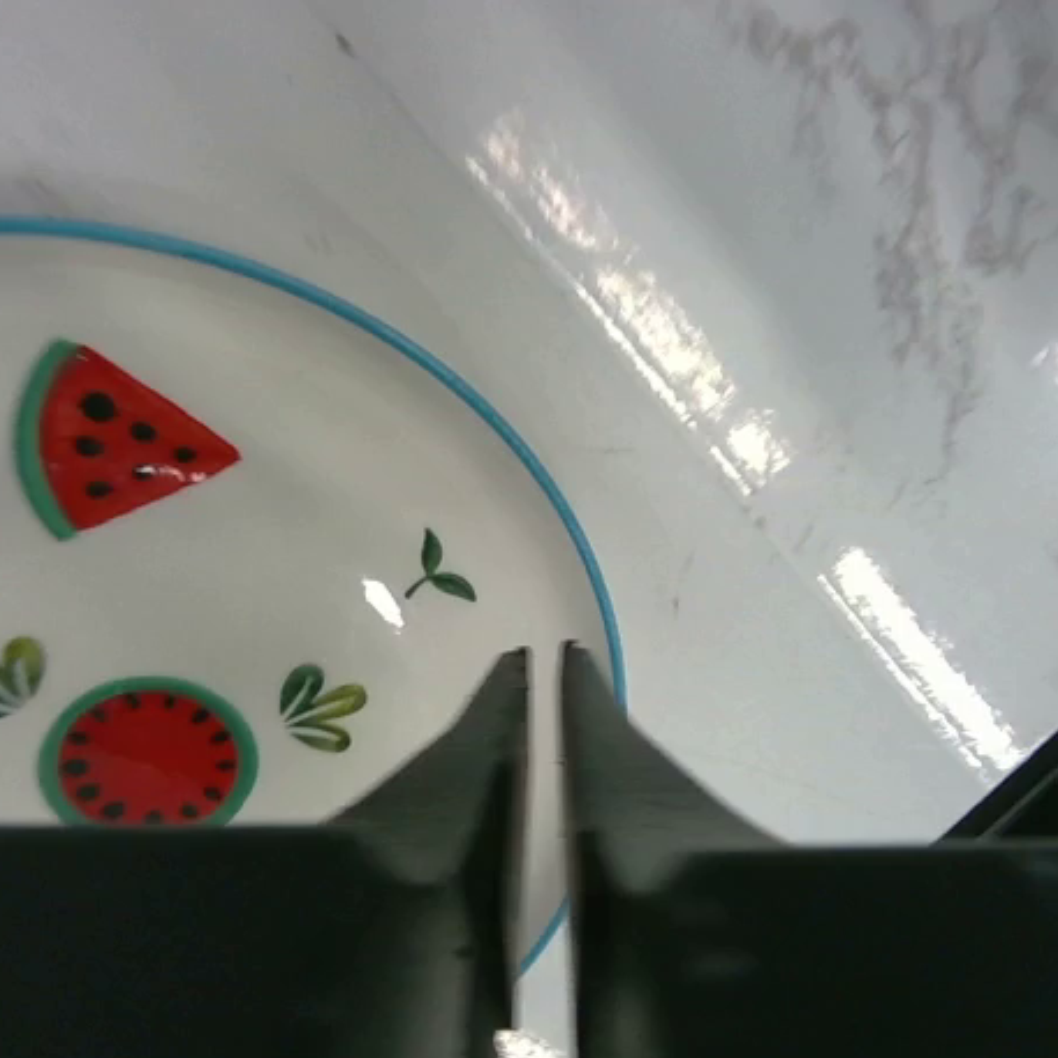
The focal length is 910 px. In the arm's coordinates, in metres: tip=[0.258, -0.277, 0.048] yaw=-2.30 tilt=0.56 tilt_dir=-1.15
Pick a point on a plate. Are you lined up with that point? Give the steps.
Plate: at (165, 549)
Where the gripper would land: (484, 561)
Error right in the picture ~ -0.063 m
Error up in the picture ~ 0.009 m
Picture right, in the arm's axes = (cos(yaw), sin(yaw)) = (cos(-2.30), sin(-2.30)) = (-0.666, -0.746)
Picture up, in the arm's axes = (-sin(yaw), cos(yaw)) = (0.746, -0.666)
Move = error right * picture right + error up * picture up = -0.063 * (-0.666, -0.746) + 0.009 * (0.746, -0.666) = (0.049, 0.041) m
Target = tip + move = (0.258, -0.277) + (0.049, 0.041) = (0.307, -0.236) m
Distance to move = sqrt(0.049**2 + 0.041**2) = 0.064 m
Lined up (within 0.02 m)? 0.064 >= 0.02, so no
